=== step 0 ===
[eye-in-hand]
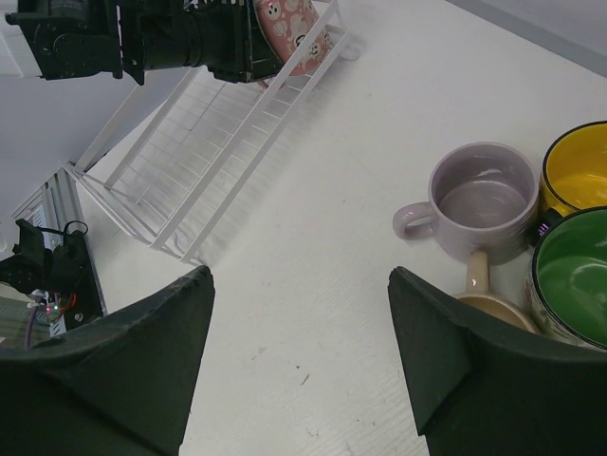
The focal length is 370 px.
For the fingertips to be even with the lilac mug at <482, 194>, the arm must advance 208 mm.
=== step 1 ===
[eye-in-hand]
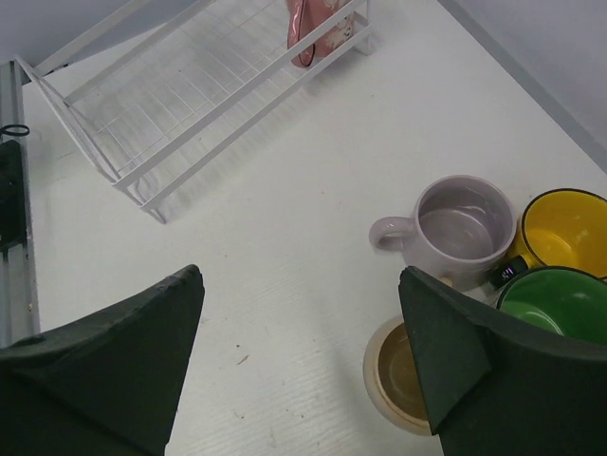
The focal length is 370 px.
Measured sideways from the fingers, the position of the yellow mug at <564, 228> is 270 mm right.
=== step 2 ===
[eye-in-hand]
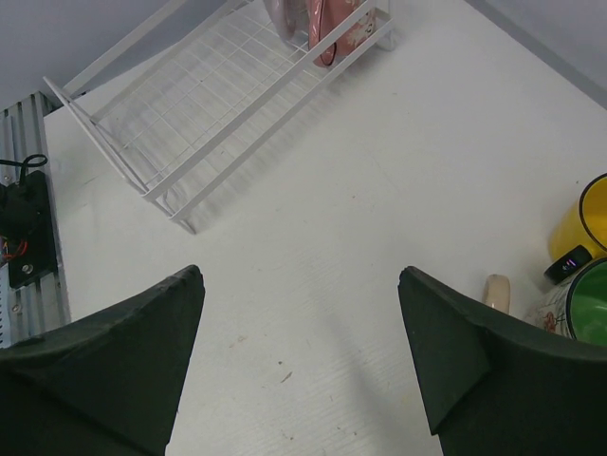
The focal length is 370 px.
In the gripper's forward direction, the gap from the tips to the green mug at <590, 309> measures 77 mm.
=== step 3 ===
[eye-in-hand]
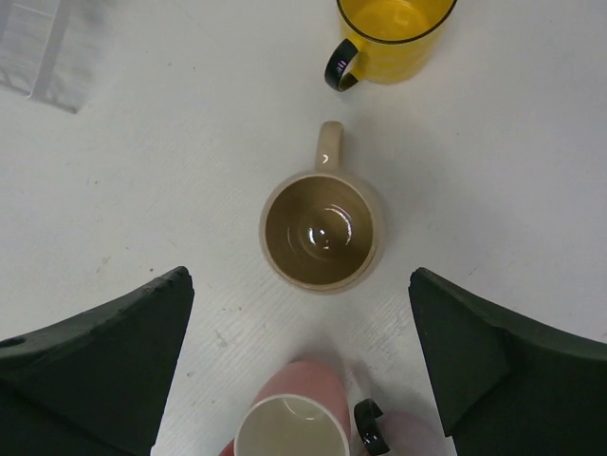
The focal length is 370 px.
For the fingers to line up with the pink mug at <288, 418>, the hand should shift 14 mm left.
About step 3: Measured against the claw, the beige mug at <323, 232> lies right.
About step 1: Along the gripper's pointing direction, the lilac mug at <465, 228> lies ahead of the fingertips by 189 mm.
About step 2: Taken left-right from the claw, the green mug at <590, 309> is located 264 mm right.
